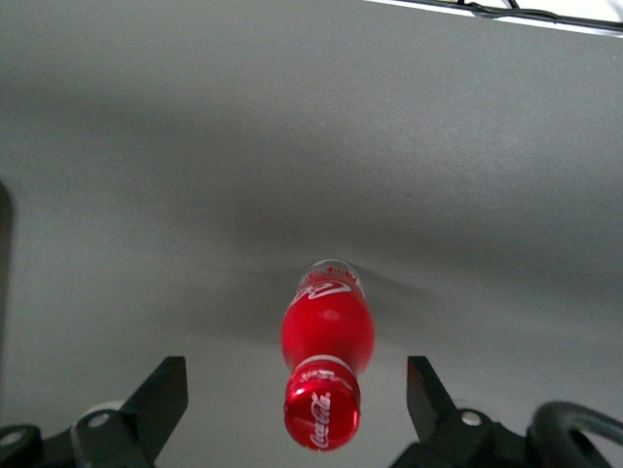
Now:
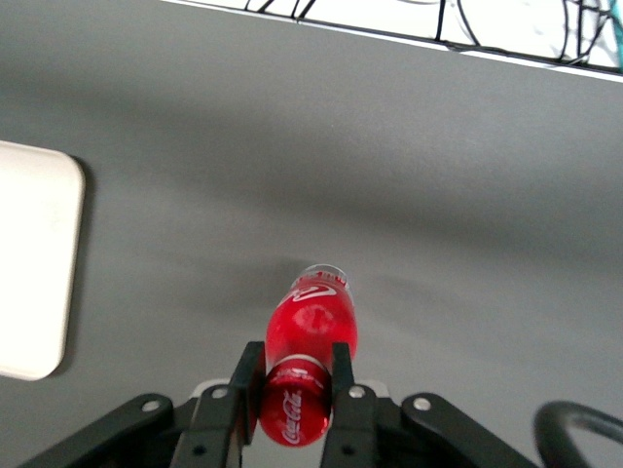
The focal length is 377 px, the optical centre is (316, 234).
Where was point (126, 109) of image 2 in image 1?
[48, 108]
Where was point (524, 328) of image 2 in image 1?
[583, 384]
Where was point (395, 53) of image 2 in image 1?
[404, 22]
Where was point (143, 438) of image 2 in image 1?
on the gripper
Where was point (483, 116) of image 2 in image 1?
[524, 104]
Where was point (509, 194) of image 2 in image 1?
[561, 208]
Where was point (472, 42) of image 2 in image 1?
[508, 6]
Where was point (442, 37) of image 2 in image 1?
[467, 1]
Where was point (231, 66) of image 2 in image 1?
[184, 47]
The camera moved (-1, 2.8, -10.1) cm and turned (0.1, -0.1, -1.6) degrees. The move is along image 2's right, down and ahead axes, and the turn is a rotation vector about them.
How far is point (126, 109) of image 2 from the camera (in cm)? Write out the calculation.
In image 1: (48, 108)
Lens distortion: small
Without the rotation = (48, 108) rotated by (-0.1, 0.1, 1.6) degrees = (53, 101)
Shift in x = 53 - 126 = -73 px
Pixels from centre = 53 - 316 = -263 px
Depth = (focal length * move right - pixels from centre * move ahead) / shift = (377 * (-1) - (-263) * (-10.1)) / (-73) = (-377 - 2656.3) / (-73) = -3033.3 / (-73) = 41.6 cm
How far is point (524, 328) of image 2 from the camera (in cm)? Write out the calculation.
In image 1: (583, 384)
Lens distortion: small
Without the rotation = (583, 384) rotated by (-0.1, 0.1, 1.6) degrees = (580, 392)
Shift in y = 392 - 328 = 64 px
Pixels from centre = 392 - 234 = 158 px
Depth = (focal length * move down - pixels from centre * move ahead) / shift = (377 * 2.8 - 158 * (-10.1)) / 64 = (1055.6 - (-1595.8)) / 64 = 2651.4 / 64 = 41.4 cm
